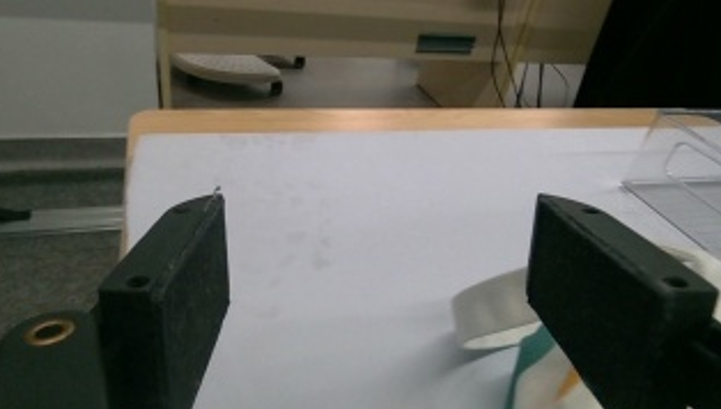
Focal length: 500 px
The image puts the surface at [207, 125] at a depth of 466 mm.
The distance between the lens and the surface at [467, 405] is 258 mm.
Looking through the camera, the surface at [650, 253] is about 83 mm away.
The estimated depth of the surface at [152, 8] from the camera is 1222 mm.
